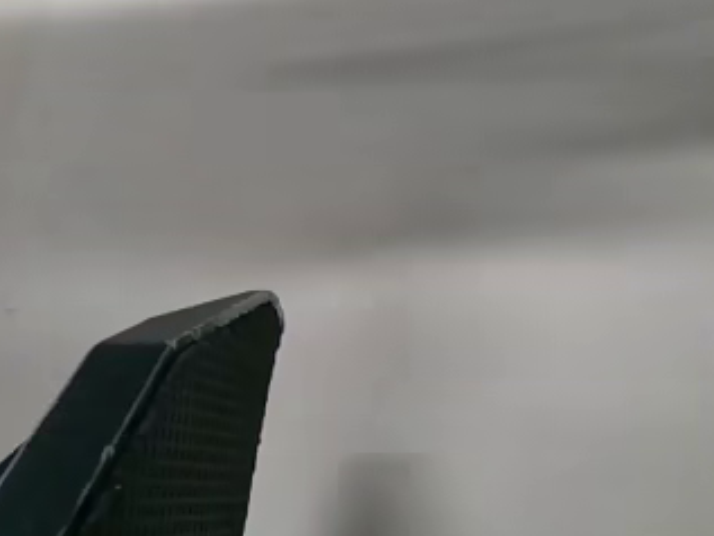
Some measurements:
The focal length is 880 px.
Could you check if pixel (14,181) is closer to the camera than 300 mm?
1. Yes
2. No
1
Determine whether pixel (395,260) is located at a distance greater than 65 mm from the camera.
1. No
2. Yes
2
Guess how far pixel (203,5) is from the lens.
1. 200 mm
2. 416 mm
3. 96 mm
1
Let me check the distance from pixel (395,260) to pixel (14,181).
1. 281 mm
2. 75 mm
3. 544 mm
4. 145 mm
2
